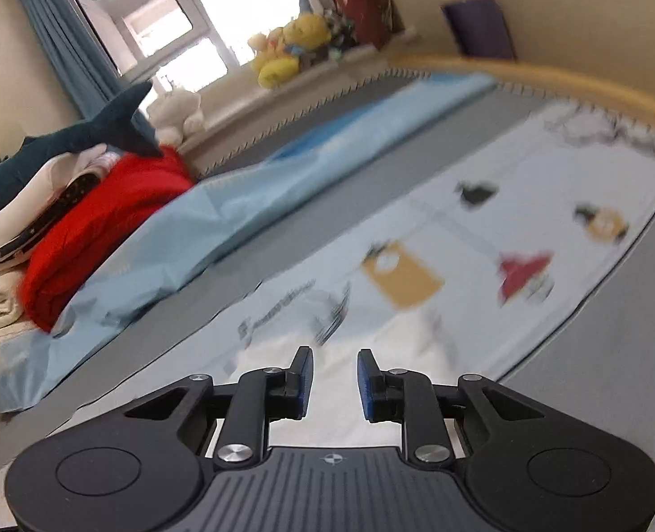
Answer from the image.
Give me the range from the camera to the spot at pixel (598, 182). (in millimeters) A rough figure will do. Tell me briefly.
Depth: 329 millimeters.
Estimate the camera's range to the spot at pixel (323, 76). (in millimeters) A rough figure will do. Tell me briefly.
Looks like 1079 millimeters.
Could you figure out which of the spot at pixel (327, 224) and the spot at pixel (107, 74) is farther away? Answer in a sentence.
The spot at pixel (107, 74) is the farther one.
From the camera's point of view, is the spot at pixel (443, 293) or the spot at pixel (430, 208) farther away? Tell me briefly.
The spot at pixel (430, 208), by depth.
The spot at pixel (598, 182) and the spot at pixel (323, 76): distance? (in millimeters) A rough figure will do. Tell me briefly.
Roughly 1014 millimeters in a straight line.
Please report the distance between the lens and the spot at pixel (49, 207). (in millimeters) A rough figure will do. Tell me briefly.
626 millimeters or so.
